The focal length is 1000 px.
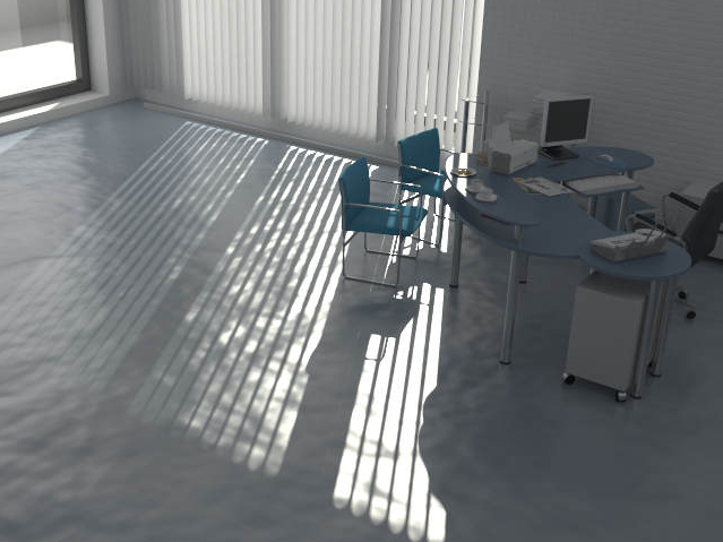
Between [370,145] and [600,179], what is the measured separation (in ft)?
10.3

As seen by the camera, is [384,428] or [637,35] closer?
[384,428]

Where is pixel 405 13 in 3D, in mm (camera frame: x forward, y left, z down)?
(8597, -378, -2203)

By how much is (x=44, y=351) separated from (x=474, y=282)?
9.23 ft

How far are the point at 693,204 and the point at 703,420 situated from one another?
1.72 meters

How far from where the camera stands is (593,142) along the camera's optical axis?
793cm

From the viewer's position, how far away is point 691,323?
20.9ft

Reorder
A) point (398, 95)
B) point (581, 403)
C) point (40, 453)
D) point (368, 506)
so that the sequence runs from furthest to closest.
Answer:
point (398, 95) → point (581, 403) → point (40, 453) → point (368, 506)

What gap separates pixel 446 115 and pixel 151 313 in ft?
11.5

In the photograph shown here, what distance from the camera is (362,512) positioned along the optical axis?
452cm

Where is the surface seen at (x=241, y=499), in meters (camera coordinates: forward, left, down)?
(4.58, 0.55, 1.04)

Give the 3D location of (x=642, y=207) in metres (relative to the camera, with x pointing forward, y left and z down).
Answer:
(7.05, -1.98, -0.45)

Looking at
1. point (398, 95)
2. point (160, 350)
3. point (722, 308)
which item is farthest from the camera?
point (398, 95)

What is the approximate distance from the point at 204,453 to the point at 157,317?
151 cm

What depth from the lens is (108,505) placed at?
4514 millimetres

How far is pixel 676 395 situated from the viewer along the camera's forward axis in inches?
218

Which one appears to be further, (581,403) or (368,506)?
(581,403)

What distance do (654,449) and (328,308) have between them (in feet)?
7.42

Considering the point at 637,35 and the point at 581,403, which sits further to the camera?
the point at 637,35

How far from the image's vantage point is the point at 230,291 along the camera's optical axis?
6568mm

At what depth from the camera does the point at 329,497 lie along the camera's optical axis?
461 cm

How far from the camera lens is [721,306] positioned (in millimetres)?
6599

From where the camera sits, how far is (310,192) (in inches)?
328
